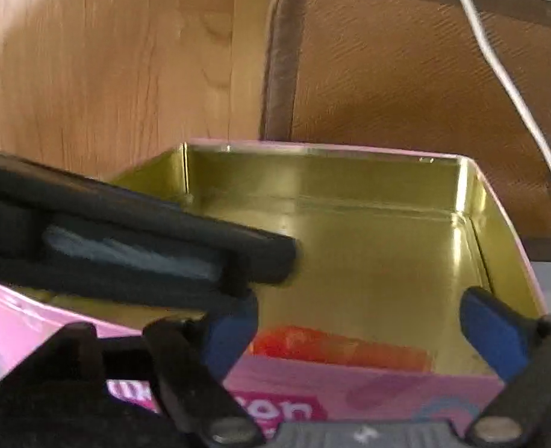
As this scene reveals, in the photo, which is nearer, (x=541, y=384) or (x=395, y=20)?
(x=541, y=384)

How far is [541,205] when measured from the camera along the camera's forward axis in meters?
0.462

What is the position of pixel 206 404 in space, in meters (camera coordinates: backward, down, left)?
(-0.066, 0.028, 0.012)

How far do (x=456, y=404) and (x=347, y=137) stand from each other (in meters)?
0.363

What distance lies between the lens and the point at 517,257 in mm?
231

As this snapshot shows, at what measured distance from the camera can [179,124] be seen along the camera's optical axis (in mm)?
510

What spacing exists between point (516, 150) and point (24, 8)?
2.041ft

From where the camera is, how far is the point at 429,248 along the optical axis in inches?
15.31

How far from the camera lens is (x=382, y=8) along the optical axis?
409 mm

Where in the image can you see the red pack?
(348, 347)

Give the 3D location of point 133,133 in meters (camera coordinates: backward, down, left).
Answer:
(-0.518, -0.105, 0.175)

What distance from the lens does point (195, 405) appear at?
6.6 centimetres

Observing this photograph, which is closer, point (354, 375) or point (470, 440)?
point (470, 440)

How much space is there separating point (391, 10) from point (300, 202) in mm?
221

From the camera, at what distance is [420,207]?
0.433m

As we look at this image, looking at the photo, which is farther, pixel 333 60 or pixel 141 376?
pixel 333 60

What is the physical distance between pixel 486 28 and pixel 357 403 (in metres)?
0.413

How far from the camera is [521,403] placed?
0.058 m
